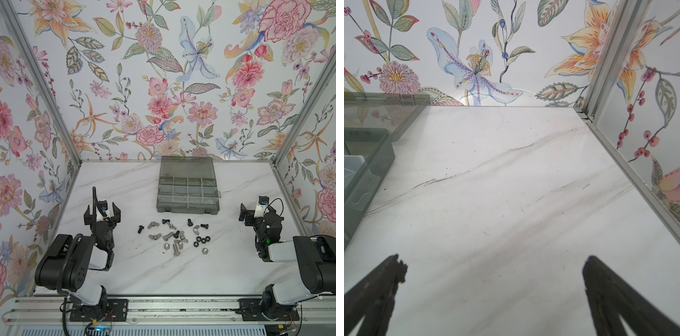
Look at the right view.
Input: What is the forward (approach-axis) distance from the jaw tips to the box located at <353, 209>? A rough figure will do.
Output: About 9 cm
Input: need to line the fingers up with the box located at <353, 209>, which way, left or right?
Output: Left
